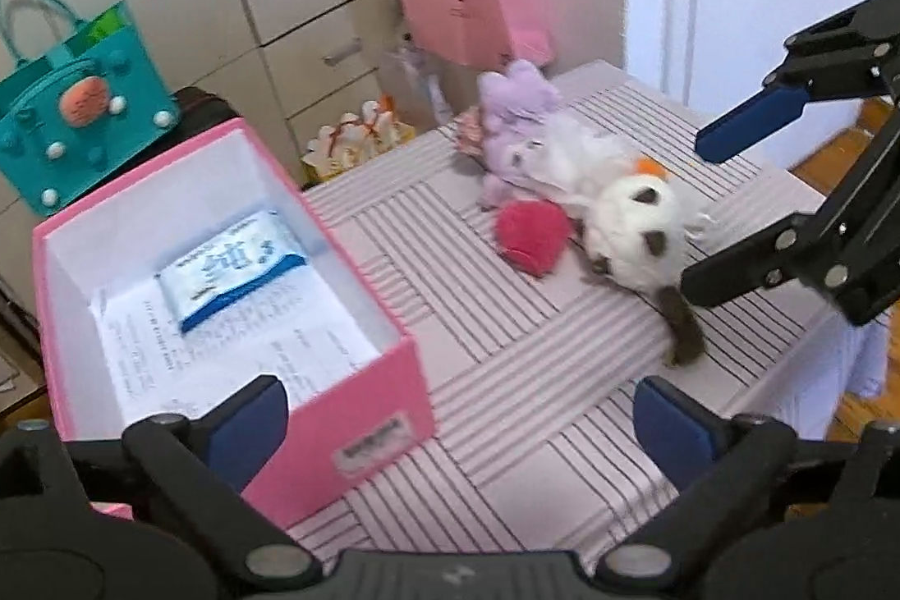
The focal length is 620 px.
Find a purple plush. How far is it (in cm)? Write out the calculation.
Pixel: (518, 103)
Endpoints: (519, 60), (520, 188)
Apparent size = sqrt((520 - 519)^2 + (188 - 60)^2) = 128 px
Physical size ≈ 10.3 cm
Distance = focal length * physical size / apparent size = 620 * 10.3 / 128 = 49.9 cm
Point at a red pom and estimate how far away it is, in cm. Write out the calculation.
Pixel: (531, 232)
Endpoints: (497, 216), (563, 250)
Apparent size = sqrt((563 - 497)^2 + (250 - 216)^2) = 74 px
Physical size ≈ 5.8 cm
Distance = focal length * physical size / apparent size = 620 * 5.8 / 74 = 48.6 cm
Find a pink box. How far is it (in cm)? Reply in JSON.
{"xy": [112, 240], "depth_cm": 47.2}
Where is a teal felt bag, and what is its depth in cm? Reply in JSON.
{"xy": [80, 110], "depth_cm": 77.2}
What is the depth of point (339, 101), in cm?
138.7
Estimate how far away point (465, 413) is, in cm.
40.0
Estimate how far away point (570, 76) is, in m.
0.670
